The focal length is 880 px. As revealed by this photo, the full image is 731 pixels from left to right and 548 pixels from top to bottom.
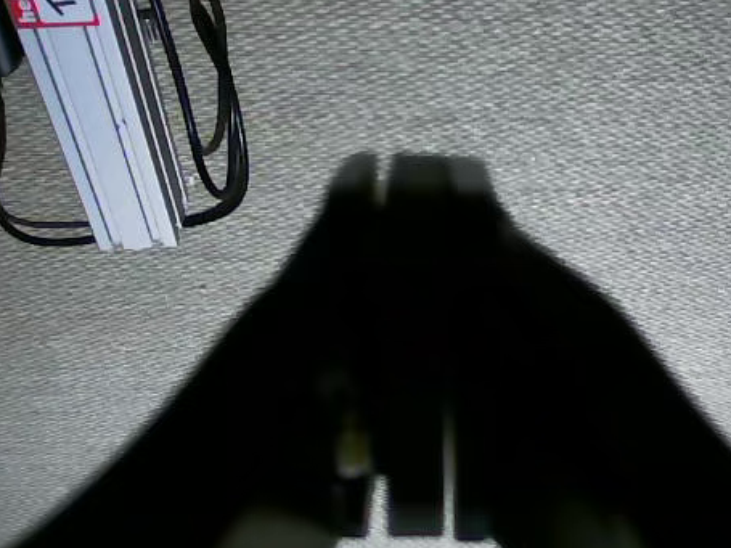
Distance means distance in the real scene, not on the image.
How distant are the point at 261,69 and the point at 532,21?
0.750ft

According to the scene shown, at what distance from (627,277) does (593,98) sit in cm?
22.1

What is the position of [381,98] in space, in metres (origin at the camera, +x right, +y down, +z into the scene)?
(0.016, -0.151, 0.764)

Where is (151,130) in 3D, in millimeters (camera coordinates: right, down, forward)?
(-171, -116, 733)

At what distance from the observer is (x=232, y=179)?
81.9 centimetres

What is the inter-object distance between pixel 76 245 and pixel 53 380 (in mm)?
211

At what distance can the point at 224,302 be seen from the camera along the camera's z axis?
37.29 inches

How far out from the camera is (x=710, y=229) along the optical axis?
33.56 inches

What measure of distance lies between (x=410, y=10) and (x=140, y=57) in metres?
0.215

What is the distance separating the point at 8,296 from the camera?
95.9 cm

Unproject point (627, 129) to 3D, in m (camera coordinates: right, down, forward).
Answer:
(0.237, -0.130, 0.778)

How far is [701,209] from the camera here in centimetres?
83.4

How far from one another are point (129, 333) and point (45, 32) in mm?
414

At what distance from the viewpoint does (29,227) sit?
897 millimetres

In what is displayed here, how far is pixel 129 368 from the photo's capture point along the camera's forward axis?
3.365ft

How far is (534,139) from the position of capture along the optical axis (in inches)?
31.06

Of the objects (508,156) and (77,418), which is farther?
(77,418)

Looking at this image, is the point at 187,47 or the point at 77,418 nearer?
the point at 187,47

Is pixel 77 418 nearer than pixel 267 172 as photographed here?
No

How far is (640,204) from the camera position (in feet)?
2.735

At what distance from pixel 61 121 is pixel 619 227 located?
51.3cm
